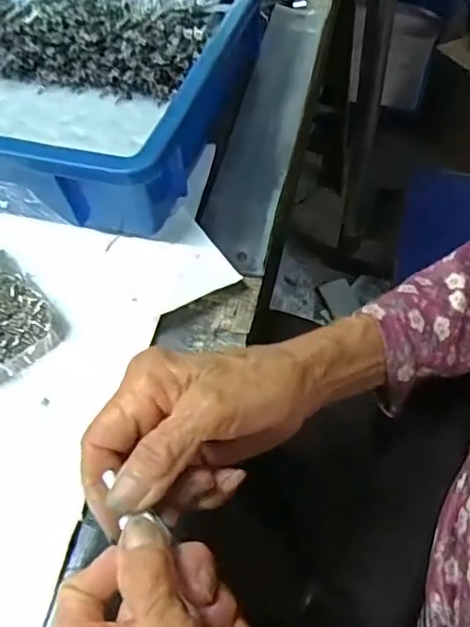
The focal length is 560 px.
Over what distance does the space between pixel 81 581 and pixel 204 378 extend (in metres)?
0.10

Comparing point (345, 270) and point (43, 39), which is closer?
point (43, 39)

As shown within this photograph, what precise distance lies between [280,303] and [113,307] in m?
0.81

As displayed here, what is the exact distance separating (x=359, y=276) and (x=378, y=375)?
3.101 feet

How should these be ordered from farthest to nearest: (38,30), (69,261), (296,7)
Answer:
1. (296,7)
2. (38,30)
3. (69,261)

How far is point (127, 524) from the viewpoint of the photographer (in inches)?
8.99

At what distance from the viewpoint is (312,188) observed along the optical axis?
136.0cm

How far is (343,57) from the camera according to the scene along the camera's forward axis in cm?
112.3

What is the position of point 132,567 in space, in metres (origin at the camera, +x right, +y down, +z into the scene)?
(-0.038, 0.095, 0.209)

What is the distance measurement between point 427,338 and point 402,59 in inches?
54.81

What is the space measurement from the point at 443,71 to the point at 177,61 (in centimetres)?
101.7

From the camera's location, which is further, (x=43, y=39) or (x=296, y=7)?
(x=296, y=7)

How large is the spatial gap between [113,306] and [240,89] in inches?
10.57

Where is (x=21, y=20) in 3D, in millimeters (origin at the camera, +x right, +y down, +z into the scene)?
(-182, -251, 489)

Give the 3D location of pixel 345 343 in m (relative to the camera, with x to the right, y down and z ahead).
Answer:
(0.054, 0.015, 0.270)

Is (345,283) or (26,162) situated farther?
(345,283)

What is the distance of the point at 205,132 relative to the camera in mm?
459

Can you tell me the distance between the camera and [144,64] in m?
0.46

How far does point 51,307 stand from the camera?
0.37m

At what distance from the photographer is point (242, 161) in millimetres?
463

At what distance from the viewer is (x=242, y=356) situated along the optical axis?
0.25 meters

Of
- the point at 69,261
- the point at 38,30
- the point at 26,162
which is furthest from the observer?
the point at 38,30

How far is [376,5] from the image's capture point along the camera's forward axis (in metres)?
1.10
